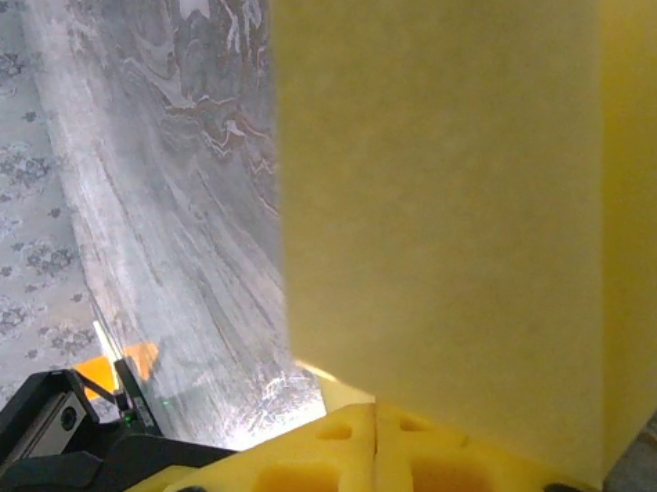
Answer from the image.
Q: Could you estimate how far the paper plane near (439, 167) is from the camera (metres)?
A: It's 0.065 m away.
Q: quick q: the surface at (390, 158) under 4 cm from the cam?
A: no
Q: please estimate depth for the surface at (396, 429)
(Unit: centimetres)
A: Roughly 7.9 cm.
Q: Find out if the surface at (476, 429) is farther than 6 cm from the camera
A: yes
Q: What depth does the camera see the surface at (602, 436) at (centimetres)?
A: It's about 6.0 cm away.
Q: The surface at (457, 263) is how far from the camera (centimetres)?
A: The surface at (457, 263) sits about 6.8 cm away.
